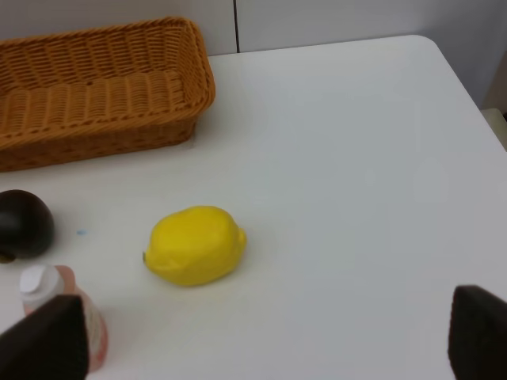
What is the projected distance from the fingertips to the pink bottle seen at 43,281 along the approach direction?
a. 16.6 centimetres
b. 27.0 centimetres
a. 16.6 centimetres

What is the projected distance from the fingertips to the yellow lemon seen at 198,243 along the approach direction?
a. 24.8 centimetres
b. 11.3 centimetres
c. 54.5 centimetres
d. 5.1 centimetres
a. 24.8 centimetres

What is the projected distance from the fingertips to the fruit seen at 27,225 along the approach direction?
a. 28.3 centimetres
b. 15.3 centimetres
a. 28.3 centimetres

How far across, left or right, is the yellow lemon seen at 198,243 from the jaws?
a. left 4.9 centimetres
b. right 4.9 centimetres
a. left 4.9 centimetres

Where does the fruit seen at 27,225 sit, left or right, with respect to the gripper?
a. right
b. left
b. left

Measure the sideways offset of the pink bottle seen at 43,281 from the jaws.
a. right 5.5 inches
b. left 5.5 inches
b. left 5.5 inches

